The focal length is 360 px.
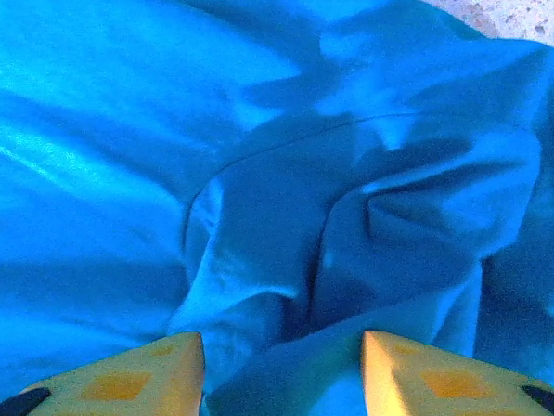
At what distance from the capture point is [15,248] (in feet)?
0.388

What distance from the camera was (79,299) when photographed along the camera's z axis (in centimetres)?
11.8

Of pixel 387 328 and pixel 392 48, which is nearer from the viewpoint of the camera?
pixel 387 328

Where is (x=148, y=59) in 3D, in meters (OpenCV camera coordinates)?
(-0.040, -0.045, 0.112)

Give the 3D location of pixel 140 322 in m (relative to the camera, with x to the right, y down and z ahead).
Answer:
(-0.045, 0.038, 0.119)

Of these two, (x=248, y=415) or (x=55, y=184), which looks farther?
(x=55, y=184)

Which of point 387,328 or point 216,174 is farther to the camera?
point 216,174

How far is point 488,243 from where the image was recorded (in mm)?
109

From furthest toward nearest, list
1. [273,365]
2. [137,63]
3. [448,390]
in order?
[137,63] → [273,365] → [448,390]

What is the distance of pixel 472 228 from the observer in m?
0.108

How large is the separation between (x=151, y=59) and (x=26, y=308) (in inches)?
3.49

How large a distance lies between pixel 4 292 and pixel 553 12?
0.214m

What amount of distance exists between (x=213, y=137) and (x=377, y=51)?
58mm

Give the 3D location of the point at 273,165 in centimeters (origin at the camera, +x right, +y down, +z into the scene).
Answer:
(-0.1, -1.4, 11.8)

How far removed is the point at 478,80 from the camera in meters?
0.110

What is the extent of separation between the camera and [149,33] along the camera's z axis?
109 millimetres

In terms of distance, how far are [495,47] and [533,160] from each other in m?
0.035

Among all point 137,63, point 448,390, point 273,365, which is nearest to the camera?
point 448,390

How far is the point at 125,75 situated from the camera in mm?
112

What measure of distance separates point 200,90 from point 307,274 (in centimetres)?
6.7

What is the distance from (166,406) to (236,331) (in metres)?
0.046

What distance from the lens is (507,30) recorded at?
132mm

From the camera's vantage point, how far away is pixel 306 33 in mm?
116
